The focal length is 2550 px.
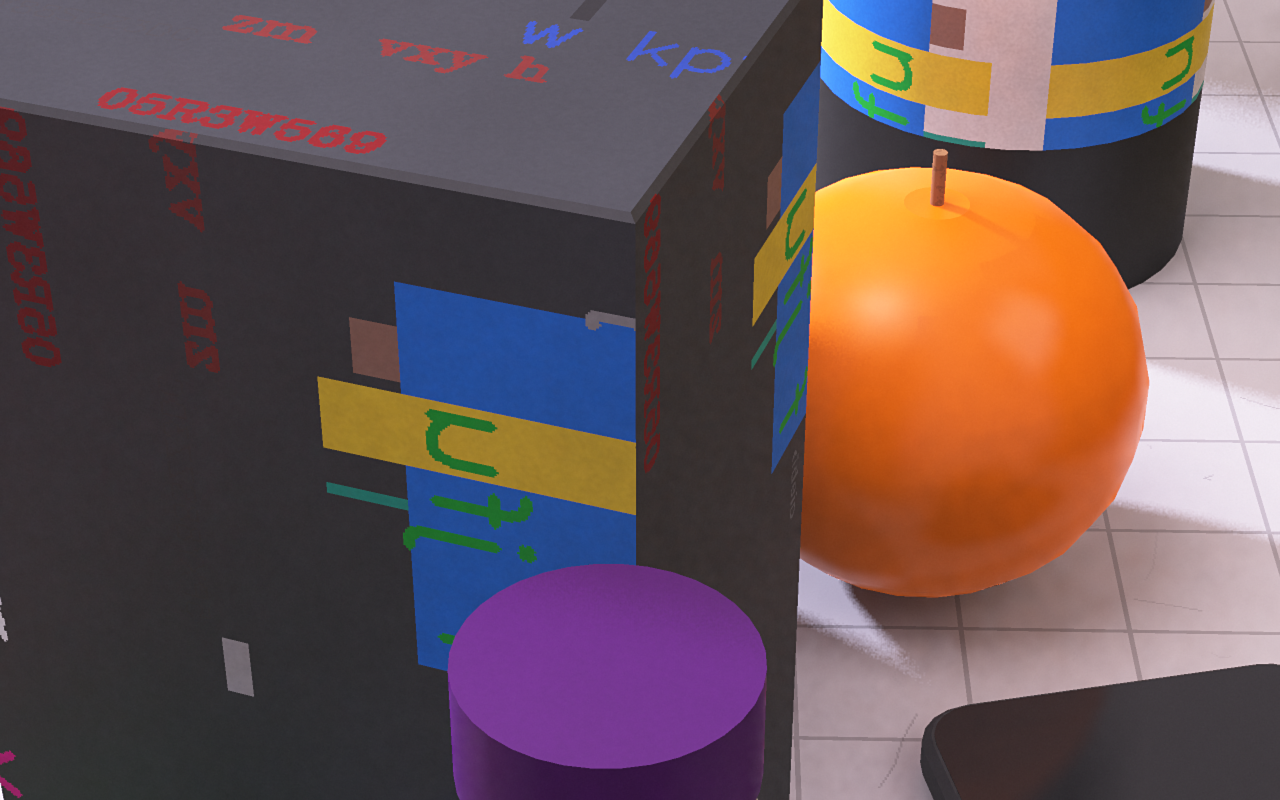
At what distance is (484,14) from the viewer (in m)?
0.298

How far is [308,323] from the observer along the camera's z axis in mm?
281

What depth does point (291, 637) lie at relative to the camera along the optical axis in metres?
0.308

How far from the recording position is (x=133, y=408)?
297mm

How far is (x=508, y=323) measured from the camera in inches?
10.68

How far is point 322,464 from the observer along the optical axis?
11.48 inches

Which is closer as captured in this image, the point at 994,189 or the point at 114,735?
the point at 114,735

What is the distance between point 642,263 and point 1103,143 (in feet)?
0.990

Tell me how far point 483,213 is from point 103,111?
0.046m

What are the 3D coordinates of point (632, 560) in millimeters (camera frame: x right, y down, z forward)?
(-1, 18, 283)

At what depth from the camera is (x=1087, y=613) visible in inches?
18.77

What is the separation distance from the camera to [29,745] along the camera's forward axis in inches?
13.26

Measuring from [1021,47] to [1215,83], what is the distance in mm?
145

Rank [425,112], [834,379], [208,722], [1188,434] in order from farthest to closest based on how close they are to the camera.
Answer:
[1188,434] → [834,379] → [208,722] → [425,112]

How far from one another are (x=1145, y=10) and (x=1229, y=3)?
17.7cm

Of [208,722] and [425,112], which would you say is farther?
[208,722]

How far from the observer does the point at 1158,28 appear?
0.537 metres

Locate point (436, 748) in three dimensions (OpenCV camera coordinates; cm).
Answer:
(-2.5, 4.2, 31.0)

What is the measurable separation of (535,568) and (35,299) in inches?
2.58

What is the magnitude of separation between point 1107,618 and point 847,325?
0.083 metres

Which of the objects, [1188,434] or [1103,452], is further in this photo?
[1188,434]

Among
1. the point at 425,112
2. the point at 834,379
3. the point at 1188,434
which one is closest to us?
the point at 425,112

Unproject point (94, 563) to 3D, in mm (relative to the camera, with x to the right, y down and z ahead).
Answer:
(-67, 20, 314)
